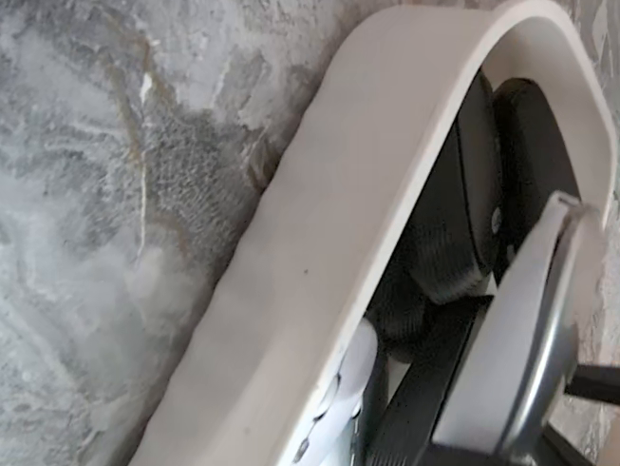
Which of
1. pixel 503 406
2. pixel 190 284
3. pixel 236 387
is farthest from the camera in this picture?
pixel 190 284

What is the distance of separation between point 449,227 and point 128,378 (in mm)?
111

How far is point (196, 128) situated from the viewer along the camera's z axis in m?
0.20

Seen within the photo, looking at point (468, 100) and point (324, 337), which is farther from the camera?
point (468, 100)

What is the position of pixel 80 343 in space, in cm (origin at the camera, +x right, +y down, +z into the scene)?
(-6.2, 2.9, 20.2)

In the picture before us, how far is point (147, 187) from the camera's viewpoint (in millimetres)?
200

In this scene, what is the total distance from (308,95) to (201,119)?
41 mm

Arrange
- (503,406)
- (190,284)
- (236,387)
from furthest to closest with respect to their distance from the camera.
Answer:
(190,284) → (236,387) → (503,406)

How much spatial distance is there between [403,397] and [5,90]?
167 millimetres

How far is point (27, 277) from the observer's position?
0.612 feet

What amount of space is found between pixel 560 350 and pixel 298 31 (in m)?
0.13

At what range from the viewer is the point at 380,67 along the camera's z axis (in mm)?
202

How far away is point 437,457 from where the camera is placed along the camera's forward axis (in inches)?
6.85

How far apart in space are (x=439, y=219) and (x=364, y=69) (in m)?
0.05

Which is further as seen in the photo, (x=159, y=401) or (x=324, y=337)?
(x=159, y=401)

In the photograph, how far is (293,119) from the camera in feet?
0.75

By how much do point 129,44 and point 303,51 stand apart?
0.06m

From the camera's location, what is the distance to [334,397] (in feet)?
0.70

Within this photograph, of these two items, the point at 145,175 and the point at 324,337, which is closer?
the point at 324,337

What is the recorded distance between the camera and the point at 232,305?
0.704 feet

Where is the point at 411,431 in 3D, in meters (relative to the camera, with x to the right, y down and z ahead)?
(0.041, 0.073, 0.249)

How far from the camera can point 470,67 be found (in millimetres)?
175

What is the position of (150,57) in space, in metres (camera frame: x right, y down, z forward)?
(-0.041, -0.045, 0.188)
